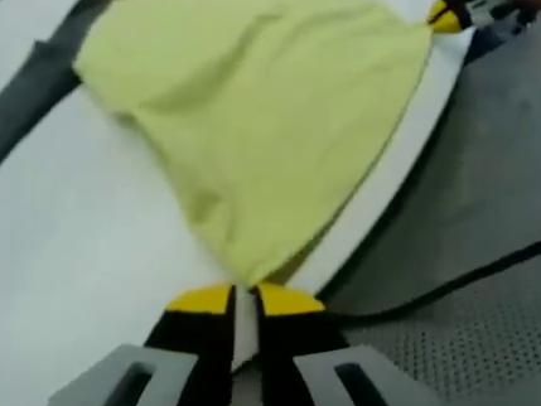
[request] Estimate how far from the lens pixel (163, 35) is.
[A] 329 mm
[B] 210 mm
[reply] B
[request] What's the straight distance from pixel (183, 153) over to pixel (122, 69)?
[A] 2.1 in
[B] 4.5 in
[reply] B
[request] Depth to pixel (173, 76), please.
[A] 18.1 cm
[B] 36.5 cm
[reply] A
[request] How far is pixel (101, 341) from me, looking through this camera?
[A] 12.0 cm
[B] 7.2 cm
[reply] A
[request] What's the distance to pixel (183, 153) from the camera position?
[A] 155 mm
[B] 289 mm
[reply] A
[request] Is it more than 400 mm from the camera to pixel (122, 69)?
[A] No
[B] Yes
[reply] A
